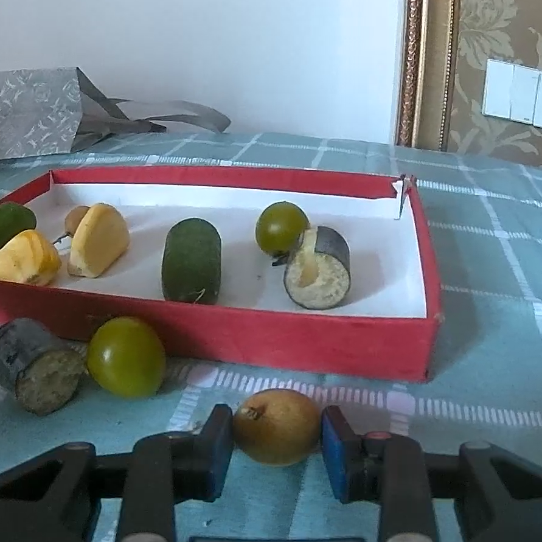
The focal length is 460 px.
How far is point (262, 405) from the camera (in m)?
0.138
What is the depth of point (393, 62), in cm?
67.5
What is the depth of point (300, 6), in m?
0.652
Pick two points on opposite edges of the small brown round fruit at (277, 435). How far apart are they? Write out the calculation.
Real size ≈ 2.5 cm
Edge pixels: (277, 389), (277, 466)
Size in the image = 466 − 389 = 77 px
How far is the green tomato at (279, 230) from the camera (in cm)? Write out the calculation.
Real size ≈ 3.6 cm
Edge pixels: (261, 250), (300, 208)
Size in the image = √((300 − 261)² + (250 − 208)²) = 57 px
Depth = focal length × real size ÷ size in the image = 460 × 3.6 ÷ 57 = 29.1 cm
